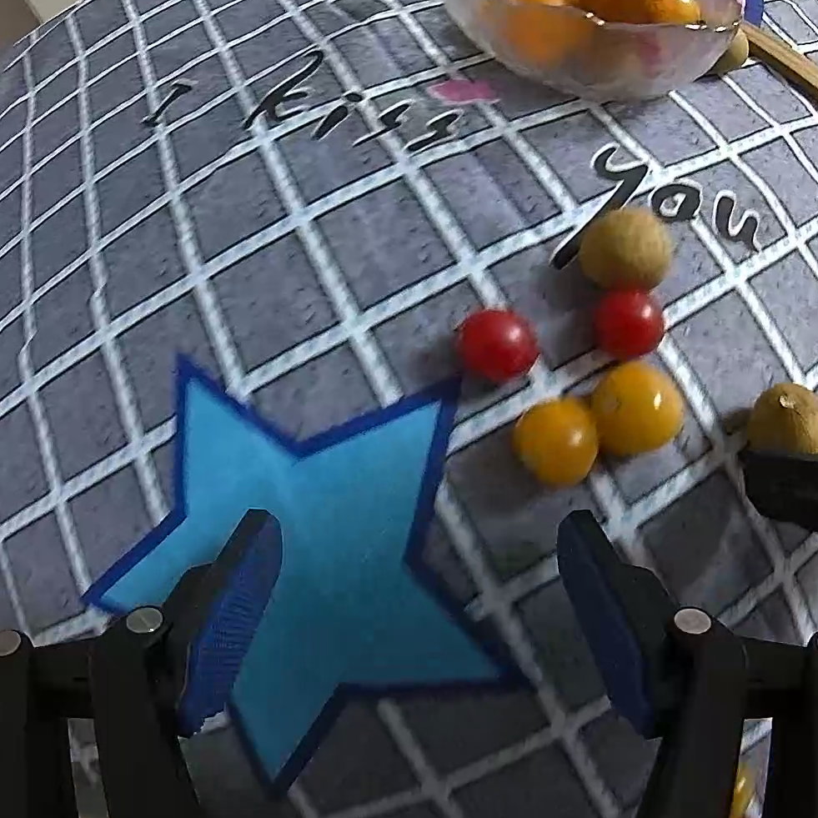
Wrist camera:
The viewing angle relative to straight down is 14 degrees.
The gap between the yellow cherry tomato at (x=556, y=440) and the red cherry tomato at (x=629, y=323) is 0.7 inches.
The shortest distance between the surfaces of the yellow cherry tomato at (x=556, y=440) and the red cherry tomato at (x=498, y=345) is 0.4 inches.
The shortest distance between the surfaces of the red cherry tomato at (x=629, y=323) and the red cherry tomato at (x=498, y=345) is 0.7 inches.
